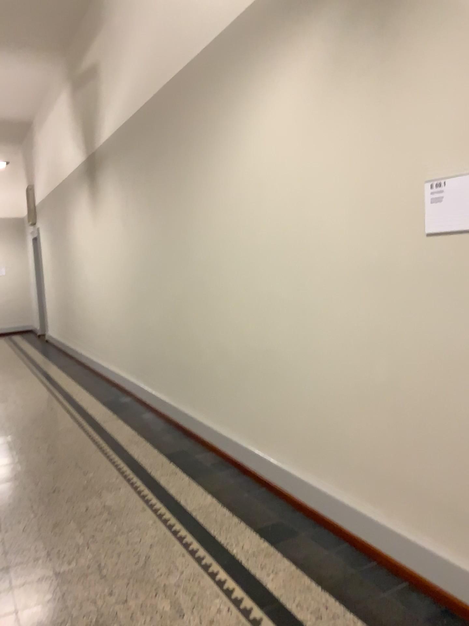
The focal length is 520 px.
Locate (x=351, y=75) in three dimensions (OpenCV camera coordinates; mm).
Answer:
(549, -1067, 2404)

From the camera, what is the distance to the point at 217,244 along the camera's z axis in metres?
3.73

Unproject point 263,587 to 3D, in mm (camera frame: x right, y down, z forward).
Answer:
(138, 1277, 2361)

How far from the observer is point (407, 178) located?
2.16 meters

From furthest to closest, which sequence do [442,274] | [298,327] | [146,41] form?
[146,41] → [298,327] → [442,274]

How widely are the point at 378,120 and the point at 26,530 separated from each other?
2.92m

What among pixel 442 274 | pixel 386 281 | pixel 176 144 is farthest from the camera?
pixel 176 144

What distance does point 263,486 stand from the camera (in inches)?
133

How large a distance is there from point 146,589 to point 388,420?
1.36 meters

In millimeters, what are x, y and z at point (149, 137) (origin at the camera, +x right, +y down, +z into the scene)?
(-794, -1588, 4871)

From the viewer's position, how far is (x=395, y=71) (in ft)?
7.11

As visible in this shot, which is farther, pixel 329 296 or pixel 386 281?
pixel 329 296

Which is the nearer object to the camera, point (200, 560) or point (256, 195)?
point (200, 560)

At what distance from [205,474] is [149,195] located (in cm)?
263

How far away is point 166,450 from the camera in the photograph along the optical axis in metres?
4.26

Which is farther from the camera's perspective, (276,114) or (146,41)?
(146,41)

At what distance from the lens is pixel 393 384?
233cm

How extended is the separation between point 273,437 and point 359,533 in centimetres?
86

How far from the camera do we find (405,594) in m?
2.24

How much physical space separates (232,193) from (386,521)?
2.19m

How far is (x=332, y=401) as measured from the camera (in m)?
2.73

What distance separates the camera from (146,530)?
116 inches

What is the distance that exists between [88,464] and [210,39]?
327 centimetres
